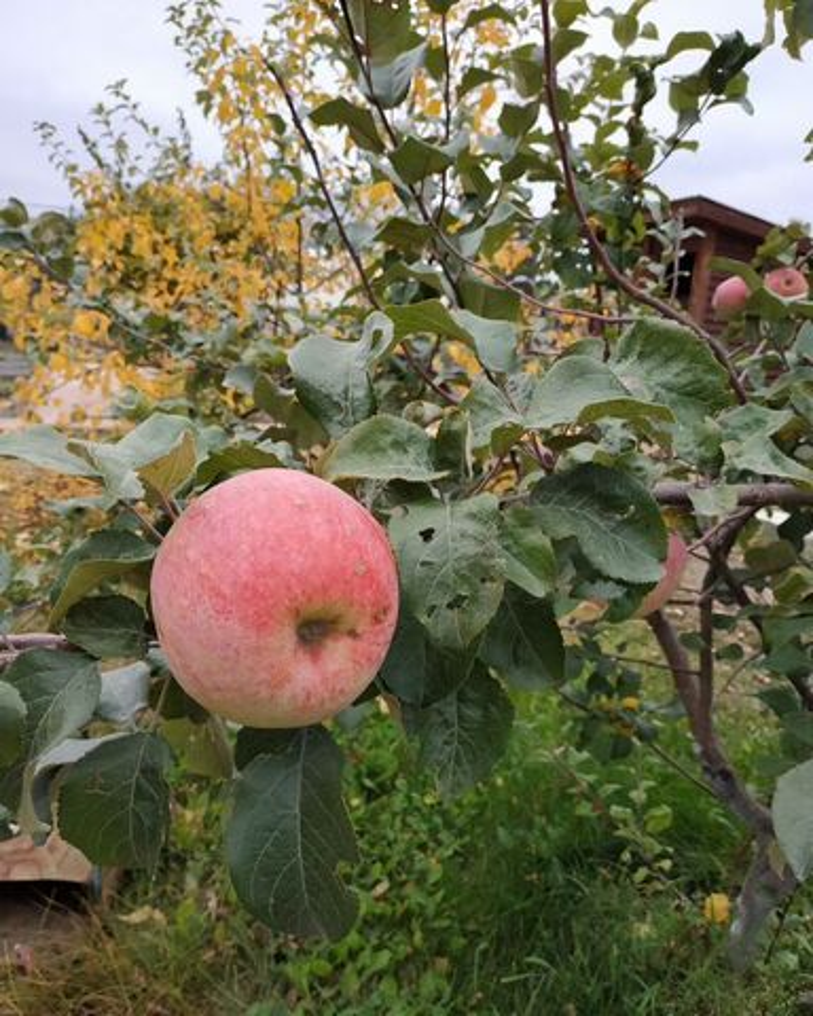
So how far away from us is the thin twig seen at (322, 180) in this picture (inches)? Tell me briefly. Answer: Roughly 28.9 inches.
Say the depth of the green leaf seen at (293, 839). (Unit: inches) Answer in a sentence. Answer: It's about 18.8 inches away.
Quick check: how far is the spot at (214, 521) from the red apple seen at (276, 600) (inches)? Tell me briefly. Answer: Around 1.3 inches, point to point.
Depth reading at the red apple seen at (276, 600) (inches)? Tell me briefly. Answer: About 17.5 inches from the camera.
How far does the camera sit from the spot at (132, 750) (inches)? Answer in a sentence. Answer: The camera is 19.5 inches from the spot at (132, 750).
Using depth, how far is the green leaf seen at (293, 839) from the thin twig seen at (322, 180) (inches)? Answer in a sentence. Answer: My estimate is 15.1 inches.
